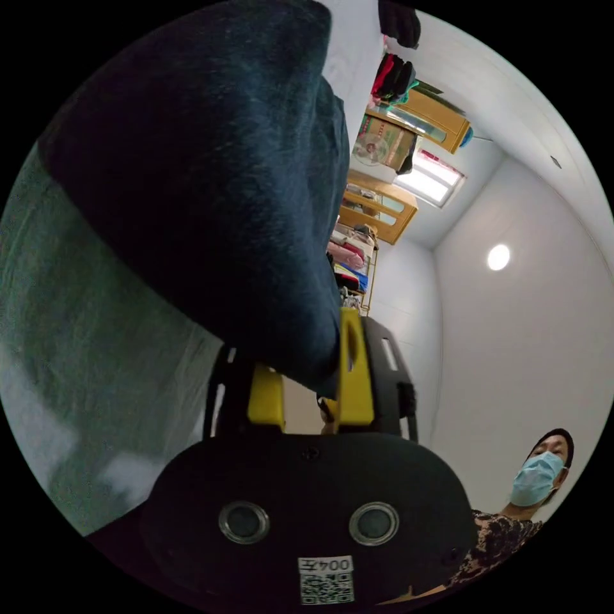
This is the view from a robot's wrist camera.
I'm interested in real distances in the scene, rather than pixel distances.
> Say how far point [392, 289] is from point [305, 395].
Going straight from point [392, 289] to point [305, 395] covers 2.28 metres.
> Say how far point [375, 185] is from point [403, 201].
Going straight from point [375, 185] to point [403, 201] covers 0.60 metres.
> Say how far point [419, 299] is from point [381, 275].
Going straight from point [419, 299] to point [381, 275] covers 0.89 metres.
